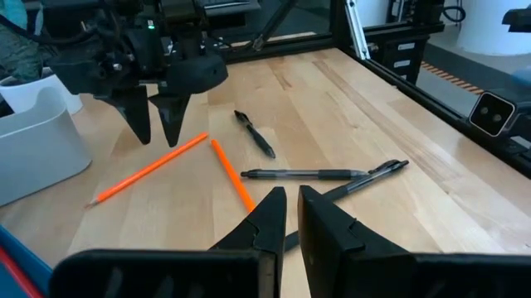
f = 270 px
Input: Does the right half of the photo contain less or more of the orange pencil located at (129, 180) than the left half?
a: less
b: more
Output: a
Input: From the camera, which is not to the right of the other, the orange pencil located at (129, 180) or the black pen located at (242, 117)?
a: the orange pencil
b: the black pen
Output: a
